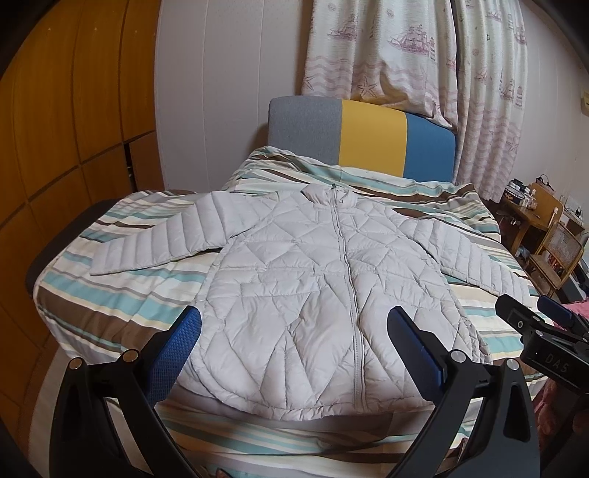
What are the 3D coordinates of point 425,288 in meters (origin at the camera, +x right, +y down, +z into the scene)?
(0.265, 0.087, 0.407)

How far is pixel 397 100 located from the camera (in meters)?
1.022

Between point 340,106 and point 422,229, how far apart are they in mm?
852

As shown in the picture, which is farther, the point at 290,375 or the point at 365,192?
the point at 365,192

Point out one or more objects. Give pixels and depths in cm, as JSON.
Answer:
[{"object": "striped bed", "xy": [120, 301], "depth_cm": 34.0}, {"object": "headboard", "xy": [361, 136], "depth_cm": 106.5}, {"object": "puffy white jacket", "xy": [295, 286], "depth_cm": 38.3}]

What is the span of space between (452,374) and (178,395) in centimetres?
32.5

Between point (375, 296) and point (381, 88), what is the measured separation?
1221 millimetres

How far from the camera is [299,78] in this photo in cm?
113.1

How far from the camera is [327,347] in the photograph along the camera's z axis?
29.5cm

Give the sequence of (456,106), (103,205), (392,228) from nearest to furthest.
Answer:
(392,228), (103,205), (456,106)

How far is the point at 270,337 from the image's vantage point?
12.06 inches

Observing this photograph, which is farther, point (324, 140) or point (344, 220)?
point (324, 140)

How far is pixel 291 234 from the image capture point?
0.506 meters

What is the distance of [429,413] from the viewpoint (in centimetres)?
20.5

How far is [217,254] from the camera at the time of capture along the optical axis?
0.477 metres

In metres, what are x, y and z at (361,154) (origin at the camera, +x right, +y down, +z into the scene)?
(0.348, -0.482, 1.102)

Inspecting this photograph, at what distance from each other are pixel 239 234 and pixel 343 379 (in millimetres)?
357

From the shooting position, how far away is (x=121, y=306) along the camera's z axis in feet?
1.089
